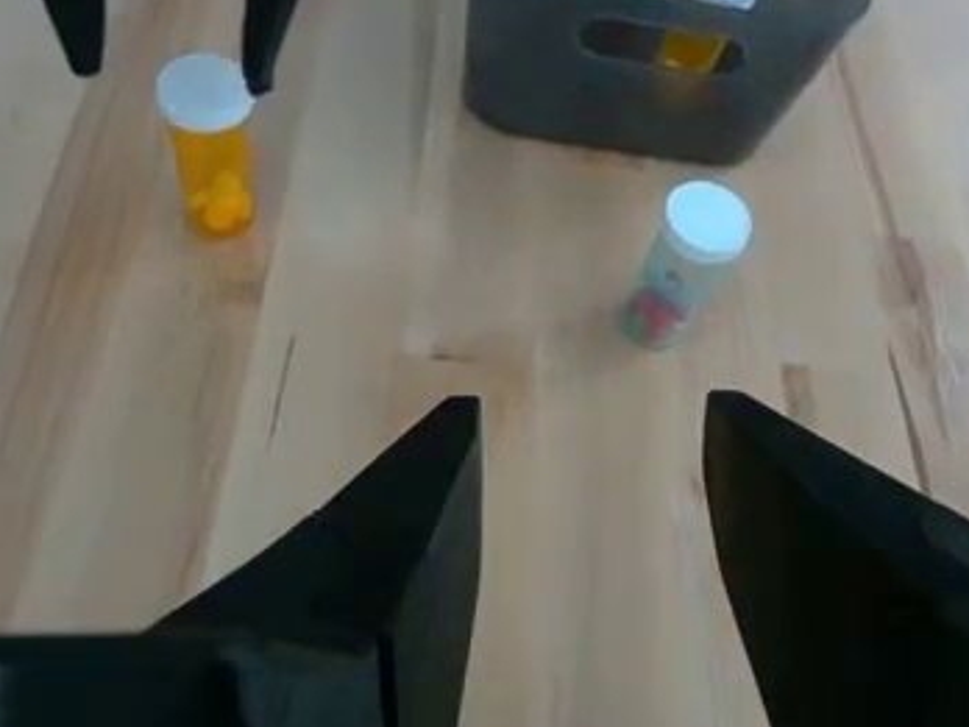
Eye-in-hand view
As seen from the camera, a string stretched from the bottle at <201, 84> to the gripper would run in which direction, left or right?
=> Right.
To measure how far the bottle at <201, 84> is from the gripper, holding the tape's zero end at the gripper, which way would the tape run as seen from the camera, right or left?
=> Left.
